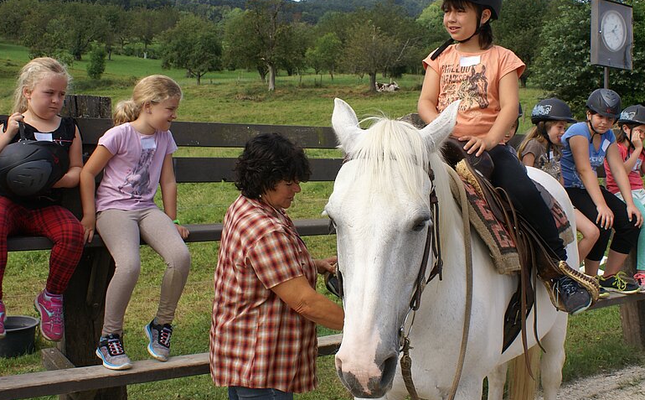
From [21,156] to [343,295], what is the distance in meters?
1.81

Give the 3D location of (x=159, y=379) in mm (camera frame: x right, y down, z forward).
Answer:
(-773, 852, 3018)

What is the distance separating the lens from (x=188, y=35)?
5815 cm

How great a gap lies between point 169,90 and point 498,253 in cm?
197

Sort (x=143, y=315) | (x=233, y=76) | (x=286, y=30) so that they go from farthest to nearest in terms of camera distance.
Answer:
(x=233, y=76)
(x=286, y=30)
(x=143, y=315)

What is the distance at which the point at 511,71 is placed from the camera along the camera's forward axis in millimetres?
3322

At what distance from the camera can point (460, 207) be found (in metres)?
2.81

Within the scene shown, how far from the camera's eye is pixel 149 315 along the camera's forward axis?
7.22m

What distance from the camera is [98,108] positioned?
364cm

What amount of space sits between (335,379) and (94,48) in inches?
1779

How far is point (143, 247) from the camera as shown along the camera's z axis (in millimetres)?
10713

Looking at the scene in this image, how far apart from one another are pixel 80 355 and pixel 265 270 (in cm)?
160

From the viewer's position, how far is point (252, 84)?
45.9 metres

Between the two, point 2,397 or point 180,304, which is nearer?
point 2,397

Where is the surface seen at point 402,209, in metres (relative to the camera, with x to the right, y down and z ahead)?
(0.25, 0.03, 2.02)

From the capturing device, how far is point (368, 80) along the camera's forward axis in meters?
52.3

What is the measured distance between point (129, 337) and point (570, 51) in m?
30.7

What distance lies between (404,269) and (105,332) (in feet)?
5.89

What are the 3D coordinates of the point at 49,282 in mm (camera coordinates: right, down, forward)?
(-1339, 404, 3141)

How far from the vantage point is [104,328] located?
3.17 m

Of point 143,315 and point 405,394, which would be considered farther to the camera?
point 143,315

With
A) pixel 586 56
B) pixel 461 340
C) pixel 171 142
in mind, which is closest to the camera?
pixel 461 340

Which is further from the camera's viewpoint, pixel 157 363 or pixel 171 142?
pixel 171 142
